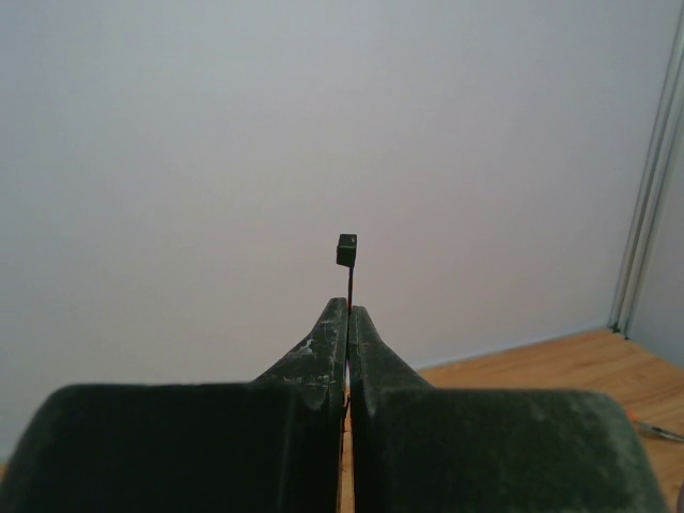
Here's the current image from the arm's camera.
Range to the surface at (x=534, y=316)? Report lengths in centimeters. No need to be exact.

84

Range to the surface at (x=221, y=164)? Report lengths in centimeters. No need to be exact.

55

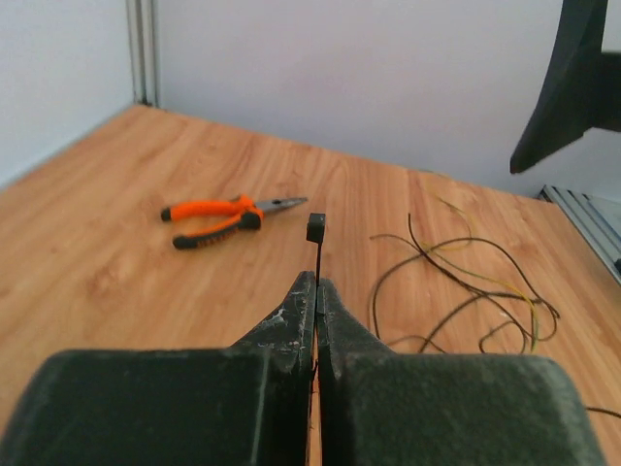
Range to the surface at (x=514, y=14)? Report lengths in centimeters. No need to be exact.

53

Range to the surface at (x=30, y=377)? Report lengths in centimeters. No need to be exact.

24

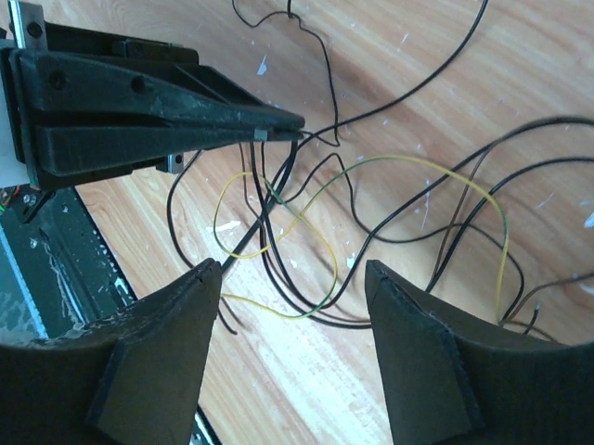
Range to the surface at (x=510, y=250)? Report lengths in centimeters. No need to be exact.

21

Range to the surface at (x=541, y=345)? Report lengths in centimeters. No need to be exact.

6

